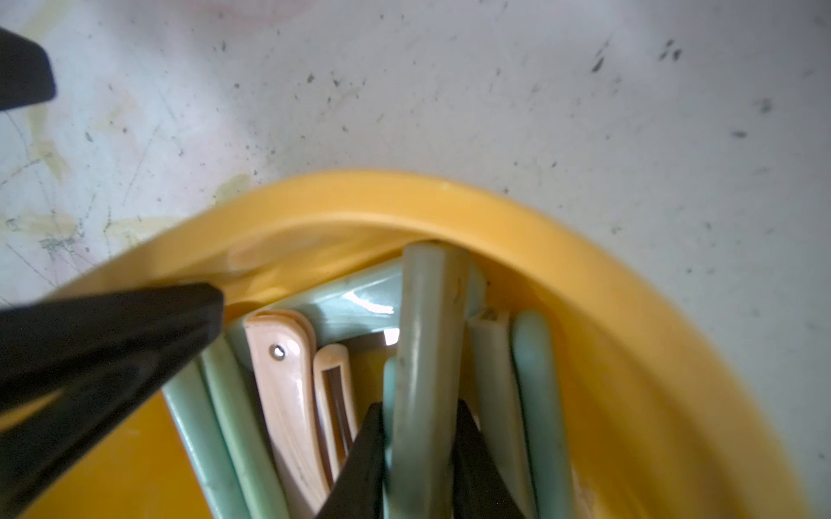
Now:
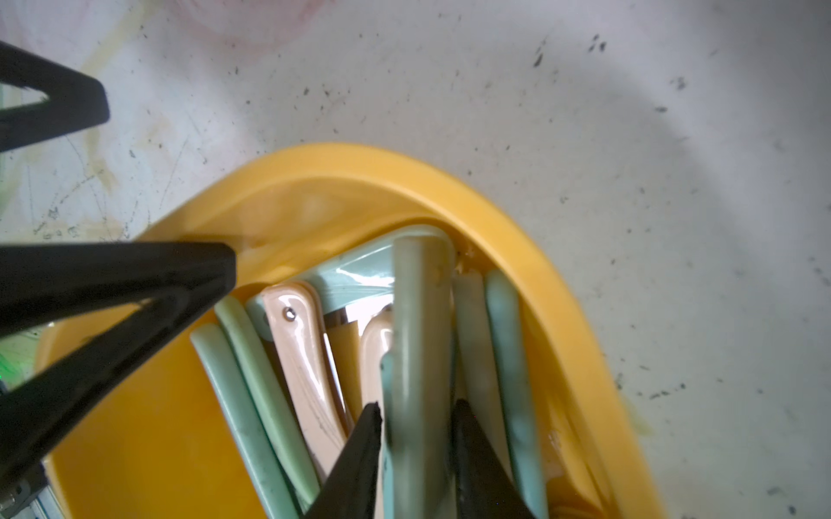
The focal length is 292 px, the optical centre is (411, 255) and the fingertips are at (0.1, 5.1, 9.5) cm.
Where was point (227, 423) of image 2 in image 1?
[196, 476]
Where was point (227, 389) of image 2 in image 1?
[202, 432]
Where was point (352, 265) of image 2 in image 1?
[363, 292]
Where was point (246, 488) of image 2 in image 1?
out of view
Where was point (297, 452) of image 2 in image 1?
[274, 510]
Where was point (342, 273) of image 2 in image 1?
[349, 301]
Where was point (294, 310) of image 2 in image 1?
[283, 347]
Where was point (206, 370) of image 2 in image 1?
[172, 412]
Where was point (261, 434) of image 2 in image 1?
[234, 489]
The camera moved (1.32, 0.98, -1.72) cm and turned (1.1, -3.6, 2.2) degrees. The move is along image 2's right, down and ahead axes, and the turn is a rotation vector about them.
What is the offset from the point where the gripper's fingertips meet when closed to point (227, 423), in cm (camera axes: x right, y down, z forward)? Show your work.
Match in image 1: (196, 476)
Lens distortion: small
Without the rotation = (196, 476) rotated by (-1.1, 3.6, -2.2) degrees = (229, 483)
Disparity in y = 483 − 423 = 60 px
Pixels from centre = 483 − 255 = 228 px
Depth = (focal length × move down − pixels from centre × move ahead) / disparity = (292 × 0.98 − 228 × (-1.72)) / 60 = (286.16 − (-392.16)) / 60 = 678.32 / 60 = 11.3 cm
Right of the camera ≈ -7.2 cm
Down from the camera ≈ 6.1 cm
From the fingertips = (right, down, depth) − fingertips = (-7.2, 6.1, 11.3) − (0.1, 5.1, 9.5) = (-7.3, 1.0, 1.8) cm
Between the fingers? no
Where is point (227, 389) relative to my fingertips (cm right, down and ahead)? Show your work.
Match in image 1: (202, 432)
Lens distortion: small
Without the rotation = (202, 432) rotated by (-1.1, 3.6, -2.2) degrees = (233, 440)
Disparity in y = 440 − 389 = 51 px
Pixels from centre = 440 − 255 = 185 px
Depth = (focal length × move down − pixels from centre × move ahead) / disparity = (292 × 0.98 − 185 × (-1.72)) / 51 = (286.16 − (-318.2)) / 51 = 604.36 / 51 = 11.9 cm
Right of the camera ≈ -7.6 cm
Down from the camera ≈ 5.1 cm
From the fingertips = (right, down, depth) − fingertips = (-7.6, 5.1, 11.9) − (0.1, 5.1, 9.5) = (-7.7, 0.0, 2.4) cm
Between the fingers? no
